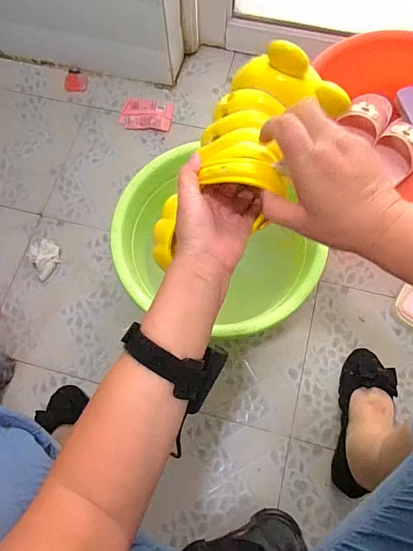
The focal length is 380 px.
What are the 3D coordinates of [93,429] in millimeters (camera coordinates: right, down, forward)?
(-94, 127, 312)

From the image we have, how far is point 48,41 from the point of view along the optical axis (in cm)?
93.3

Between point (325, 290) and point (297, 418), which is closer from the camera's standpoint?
point (297, 418)

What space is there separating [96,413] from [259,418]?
16.97 inches

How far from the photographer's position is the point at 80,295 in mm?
759

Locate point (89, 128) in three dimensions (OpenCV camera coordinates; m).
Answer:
(-0.272, -0.341, 0.891)

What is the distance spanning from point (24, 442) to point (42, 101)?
0.85 metres

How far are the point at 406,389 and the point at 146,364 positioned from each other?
1.820 ft

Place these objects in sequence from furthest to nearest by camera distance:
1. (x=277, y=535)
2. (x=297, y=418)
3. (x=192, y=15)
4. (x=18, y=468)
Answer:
1. (x=192, y=15)
2. (x=297, y=418)
3. (x=277, y=535)
4. (x=18, y=468)

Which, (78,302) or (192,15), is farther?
(192,15)

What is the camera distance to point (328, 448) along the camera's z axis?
2.148ft

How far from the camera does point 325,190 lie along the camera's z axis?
0.969 ft

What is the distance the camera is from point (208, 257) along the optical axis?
347 millimetres

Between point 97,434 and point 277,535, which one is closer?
point 97,434

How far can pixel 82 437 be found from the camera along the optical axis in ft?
1.01

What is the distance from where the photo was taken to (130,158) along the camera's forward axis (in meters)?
0.86

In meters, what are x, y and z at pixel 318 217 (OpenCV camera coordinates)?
(0.090, -0.046, 0.306)

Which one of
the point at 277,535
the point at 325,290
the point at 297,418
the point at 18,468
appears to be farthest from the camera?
the point at 325,290

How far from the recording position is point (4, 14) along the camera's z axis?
2.923ft

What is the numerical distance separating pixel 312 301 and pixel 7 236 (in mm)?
642

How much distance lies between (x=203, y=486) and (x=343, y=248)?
522mm

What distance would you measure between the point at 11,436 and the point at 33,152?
0.74m

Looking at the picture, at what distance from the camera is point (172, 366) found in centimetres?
32.2
